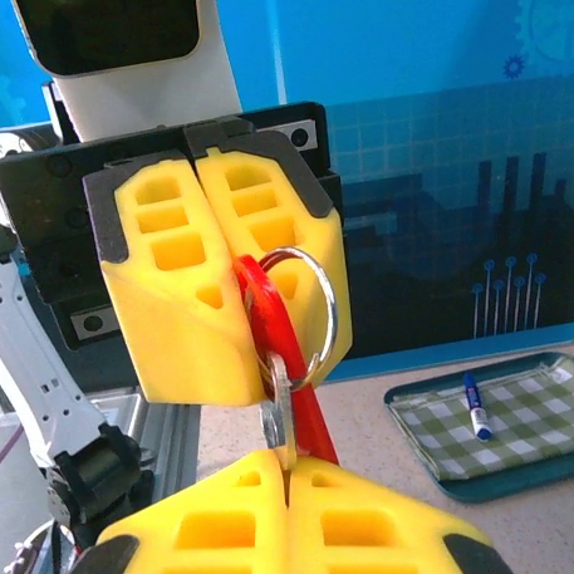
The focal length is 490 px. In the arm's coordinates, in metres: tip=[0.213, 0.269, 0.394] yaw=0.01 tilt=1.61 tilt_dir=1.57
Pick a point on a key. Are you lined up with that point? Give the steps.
Key: pixel (276, 421)
Spot straight below the gripper: (289, 481)
Offset right in the image: about -0.001 m
Offset up in the image: about 0.001 m
Image right, in the arm's axes = (cos(yaw), sin(yaw)) = (cos(0.01), sin(0.01)) = (1.000, 0.010)
Image up, in the arm's axes = (-sin(yaw), cos(yaw)) = (-0.010, 1.000)
Move = offset right * image right + offset up * image up = -0.001 * (1.000, 0.010) + 0.001 * (-0.010, 1.000) = (-0.001, 0.001) m
Target = tip + move = (0.213, 0.269) + (-0.001, 0.001) = (0.212, 0.270) m
Length of the move = sqrt((-0.001)^2 + 0.001^2) = 0.001 m
Lined up (within 0.02 m)? 0.001 < 0.02, so yes
